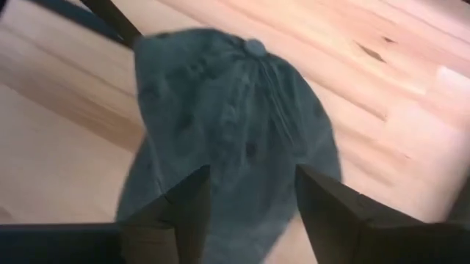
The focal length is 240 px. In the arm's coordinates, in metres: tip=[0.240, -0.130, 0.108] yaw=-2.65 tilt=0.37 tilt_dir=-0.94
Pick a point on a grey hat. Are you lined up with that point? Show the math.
Grey hat: at (236, 117)
Going straight down, the gripper lands at: (253, 161)
Error right in the picture: about -0.011 m
Error up in the picture: about 0.030 m
Picture right, in the arm's axes = (cos(yaw), sin(yaw)) = (cos(-2.65), sin(-2.65)) = (-0.882, -0.472)
Picture up, in the arm's axes = (-sin(yaw), cos(yaw)) = (0.472, -0.882)
Move = error right * picture right + error up * picture up = -0.011 * (-0.882, -0.472) + 0.030 * (0.472, -0.882) = (0.024, -0.021) m
New position = tip + move = (0.240, -0.130) + (0.024, -0.021) = (0.264, -0.151) m
Distance to move = sqrt(0.024^2 + (-0.021)^2) = 0.032 m
Lined up (within 0.02 m)? 0.032 >= 0.02, so no
